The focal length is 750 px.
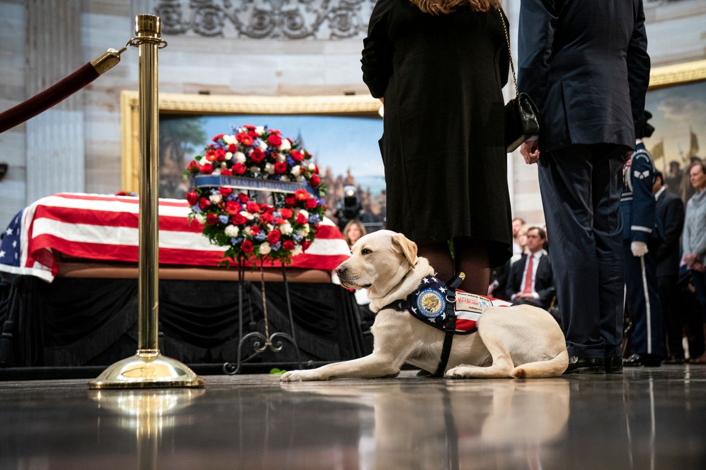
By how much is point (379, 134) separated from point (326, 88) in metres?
1.29

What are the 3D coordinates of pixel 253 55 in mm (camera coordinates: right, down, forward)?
(-1818, -3274, 13766)

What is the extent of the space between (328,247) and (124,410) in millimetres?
4989

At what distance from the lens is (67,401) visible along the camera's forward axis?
1.99 m

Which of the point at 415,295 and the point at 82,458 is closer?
the point at 82,458

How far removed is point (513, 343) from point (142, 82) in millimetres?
1805

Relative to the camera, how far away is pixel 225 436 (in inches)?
43.8

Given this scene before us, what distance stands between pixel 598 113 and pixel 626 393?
1812 mm

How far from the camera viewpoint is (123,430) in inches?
47.9

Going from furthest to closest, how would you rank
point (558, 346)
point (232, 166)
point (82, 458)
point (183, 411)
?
point (232, 166) > point (558, 346) > point (183, 411) > point (82, 458)

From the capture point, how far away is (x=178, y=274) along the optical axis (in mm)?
6145

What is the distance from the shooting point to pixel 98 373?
221 inches

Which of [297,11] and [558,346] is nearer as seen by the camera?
[558,346]

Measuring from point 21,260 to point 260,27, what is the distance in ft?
30.5

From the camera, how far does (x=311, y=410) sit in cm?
151

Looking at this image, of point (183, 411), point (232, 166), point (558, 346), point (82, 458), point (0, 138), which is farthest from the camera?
point (0, 138)

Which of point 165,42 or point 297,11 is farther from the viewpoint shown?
point 297,11

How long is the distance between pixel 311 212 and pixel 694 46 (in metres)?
8.89

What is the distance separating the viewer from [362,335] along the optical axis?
6656mm

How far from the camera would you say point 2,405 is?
188 cm

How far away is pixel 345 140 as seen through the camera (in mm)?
13922

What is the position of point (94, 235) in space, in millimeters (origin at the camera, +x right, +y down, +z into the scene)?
(-2003, 4, 5844)

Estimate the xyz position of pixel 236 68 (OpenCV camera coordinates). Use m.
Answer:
(-2.11, -3.03, 13.69)
